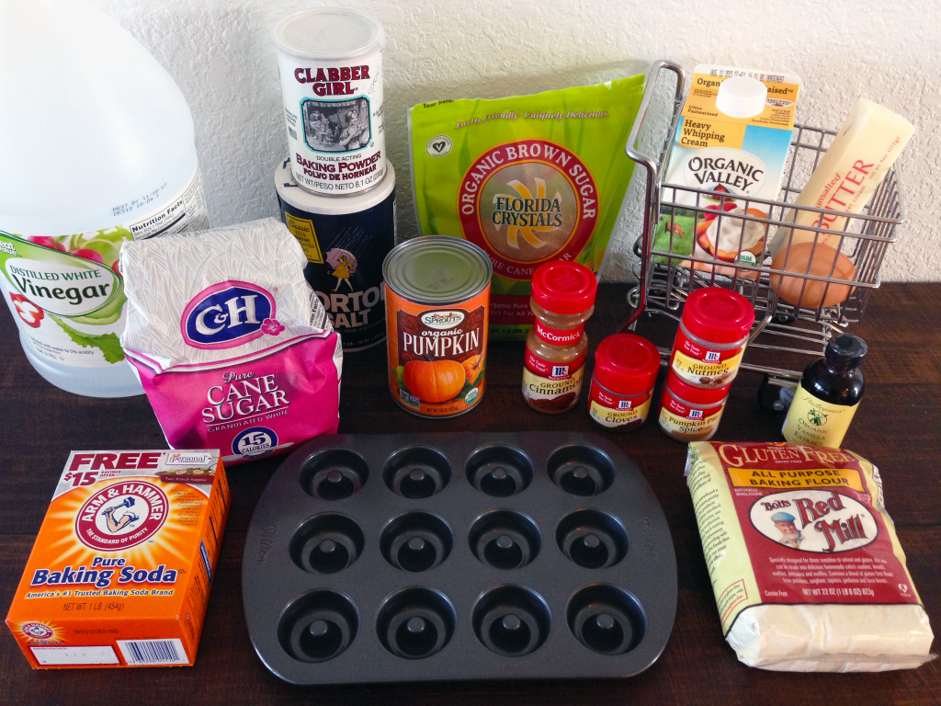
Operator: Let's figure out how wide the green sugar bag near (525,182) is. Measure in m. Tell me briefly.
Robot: 0.186 m
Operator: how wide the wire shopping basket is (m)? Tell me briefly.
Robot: My estimate is 0.191 m.
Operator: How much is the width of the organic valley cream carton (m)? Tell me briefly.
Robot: Maybe 0.075 m.
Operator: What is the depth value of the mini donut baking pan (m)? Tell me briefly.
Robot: I'd say 0.715 m.
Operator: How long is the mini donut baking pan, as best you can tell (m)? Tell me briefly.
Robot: It measures roughly 0.262 m.
